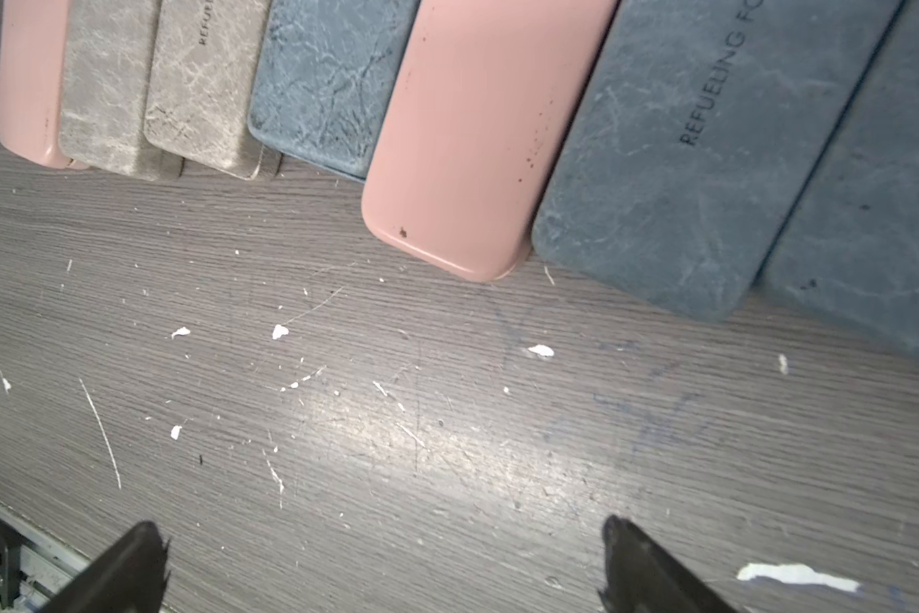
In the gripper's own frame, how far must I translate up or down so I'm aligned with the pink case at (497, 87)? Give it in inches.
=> Up: 2.9 in
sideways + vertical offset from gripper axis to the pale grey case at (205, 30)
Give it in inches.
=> Left: 3.7 in / up: 3.6 in
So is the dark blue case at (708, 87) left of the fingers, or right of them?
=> Right
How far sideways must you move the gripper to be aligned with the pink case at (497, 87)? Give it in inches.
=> Right: 1.4 in
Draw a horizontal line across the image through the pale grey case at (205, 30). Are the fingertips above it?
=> No
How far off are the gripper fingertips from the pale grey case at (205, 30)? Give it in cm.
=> 22.4 cm
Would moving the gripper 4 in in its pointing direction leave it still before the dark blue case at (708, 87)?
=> No
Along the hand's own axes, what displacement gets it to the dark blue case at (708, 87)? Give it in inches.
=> Right: 3.6 in / up: 3.0 in / forward: 3.3 in
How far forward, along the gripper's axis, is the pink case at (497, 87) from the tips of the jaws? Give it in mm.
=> 114 mm
